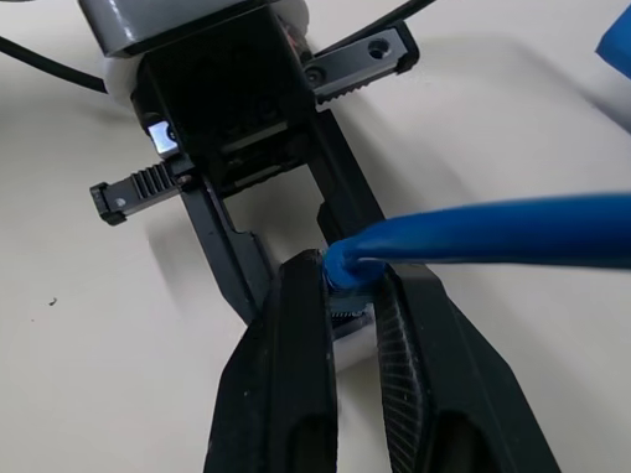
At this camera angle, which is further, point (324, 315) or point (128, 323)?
point (128, 323)

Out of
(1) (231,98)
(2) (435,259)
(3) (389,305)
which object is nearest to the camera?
(2) (435,259)

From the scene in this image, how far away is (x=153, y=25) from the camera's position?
79mm

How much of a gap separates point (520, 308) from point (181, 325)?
113 mm

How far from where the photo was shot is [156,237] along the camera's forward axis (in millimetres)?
182

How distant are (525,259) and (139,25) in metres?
0.069

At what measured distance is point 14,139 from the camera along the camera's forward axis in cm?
21.3

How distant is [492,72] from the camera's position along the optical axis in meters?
0.213

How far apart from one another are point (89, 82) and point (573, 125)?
0.663ft

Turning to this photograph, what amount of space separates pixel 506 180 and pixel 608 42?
0.057 meters

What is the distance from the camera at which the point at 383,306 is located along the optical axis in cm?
8.1

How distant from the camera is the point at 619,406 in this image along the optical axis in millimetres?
148

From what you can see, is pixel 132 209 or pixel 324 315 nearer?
pixel 324 315

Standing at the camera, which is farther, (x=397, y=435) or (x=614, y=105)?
(x=614, y=105)

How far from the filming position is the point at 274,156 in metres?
0.137

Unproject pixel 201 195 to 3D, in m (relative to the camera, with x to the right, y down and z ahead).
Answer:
(-0.030, -0.011, 0.126)

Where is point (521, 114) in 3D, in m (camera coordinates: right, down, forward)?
(0.084, -0.050, 0.201)

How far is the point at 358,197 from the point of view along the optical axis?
0.131 meters

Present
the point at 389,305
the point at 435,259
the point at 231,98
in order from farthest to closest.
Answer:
the point at 231,98 > the point at 389,305 > the point at 435,259

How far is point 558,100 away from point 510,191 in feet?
0.167

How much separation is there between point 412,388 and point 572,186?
149 millimetres

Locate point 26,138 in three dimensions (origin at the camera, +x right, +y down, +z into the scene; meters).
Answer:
(-0.130, -0.044, 0.213)

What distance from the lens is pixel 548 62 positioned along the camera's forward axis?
8.35 inches
